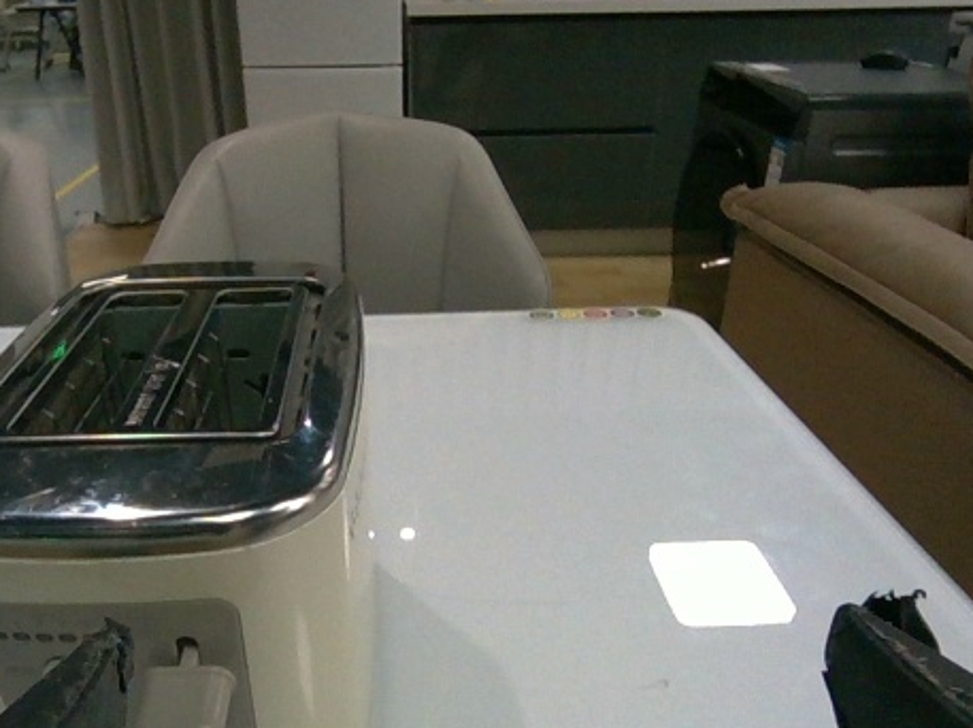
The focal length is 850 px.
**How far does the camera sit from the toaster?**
0.249 meters

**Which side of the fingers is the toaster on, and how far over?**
Left: 0.074 meters

